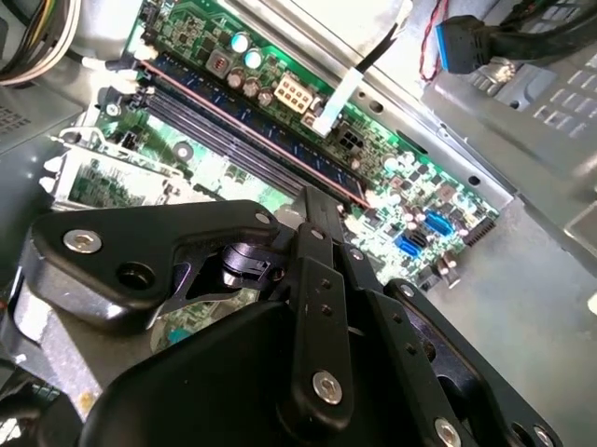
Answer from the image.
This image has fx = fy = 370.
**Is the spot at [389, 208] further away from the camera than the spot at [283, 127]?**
Yes

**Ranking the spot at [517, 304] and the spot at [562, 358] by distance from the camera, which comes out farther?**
The spot at [517, 304]

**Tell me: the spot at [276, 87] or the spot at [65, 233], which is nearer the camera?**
The spot at [65, 233]

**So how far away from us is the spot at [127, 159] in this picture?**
21.6 cm

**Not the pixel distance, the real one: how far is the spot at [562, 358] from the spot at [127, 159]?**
25.2 cm

